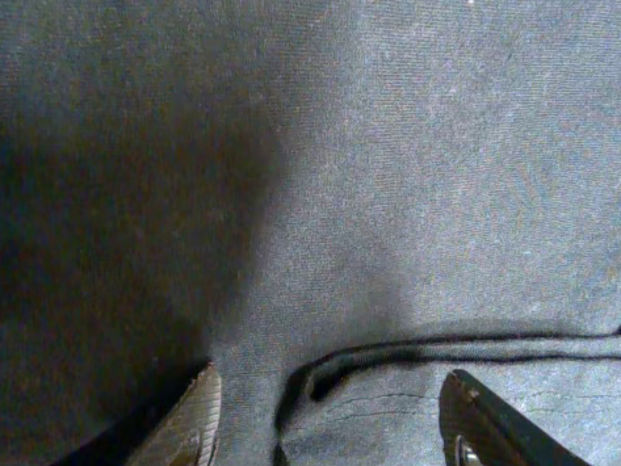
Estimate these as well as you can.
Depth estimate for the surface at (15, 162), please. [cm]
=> 8.4
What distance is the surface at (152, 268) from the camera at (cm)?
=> 9.5
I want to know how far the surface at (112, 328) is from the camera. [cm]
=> 9.6
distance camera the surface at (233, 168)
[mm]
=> 93
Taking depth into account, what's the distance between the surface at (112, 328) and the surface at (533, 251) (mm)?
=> 110
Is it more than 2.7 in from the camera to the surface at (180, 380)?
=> yes
